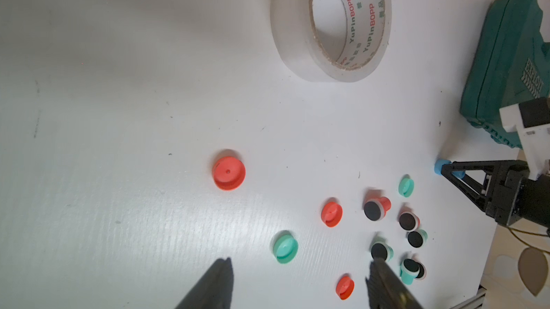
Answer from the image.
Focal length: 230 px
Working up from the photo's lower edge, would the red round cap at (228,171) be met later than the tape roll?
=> No
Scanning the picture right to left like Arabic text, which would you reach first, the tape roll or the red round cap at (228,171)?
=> The tape roll
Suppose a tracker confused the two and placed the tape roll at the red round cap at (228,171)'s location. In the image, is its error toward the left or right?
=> Left
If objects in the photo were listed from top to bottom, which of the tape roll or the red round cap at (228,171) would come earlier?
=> The tape roll
